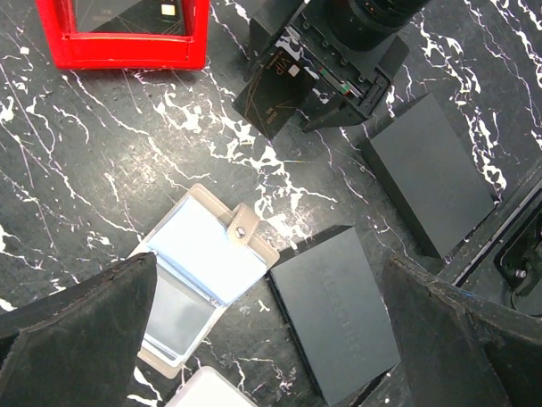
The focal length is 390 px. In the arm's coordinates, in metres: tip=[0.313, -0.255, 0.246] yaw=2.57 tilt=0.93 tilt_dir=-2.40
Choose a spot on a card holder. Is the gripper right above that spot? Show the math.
Card holder: at (216, 258)
Where the gripper would land: (195, 239)
Gap right in the image ≈ 0.019 m
Gap up in the image ≈ -0.018 m
Image right, in the arm's axes = (cos(yaw), sin(yaw)) = (cos(2.57), sin(2.57)) = (-0.841, 0.541)
Image up, in the arm's axes = (-sin(yaw), cos(yaw)) = (-0.541, -0.841)
Move = gap right × image right + gap up × image up = 0.019 × (-0.841, 0.541) + (-0.018) × (-0.541, -0.841) = (-0.006, 0.025) m
Goal = tip + move = (0.313, -0.255) + (-0.006, 0.025) = (0.307, -0.230) m
Distance to move = √((-0.006)² + 0.025²) = 0.026 m
Lined up (within 0.02 m)? 0.026 ≥ 0.02, so no
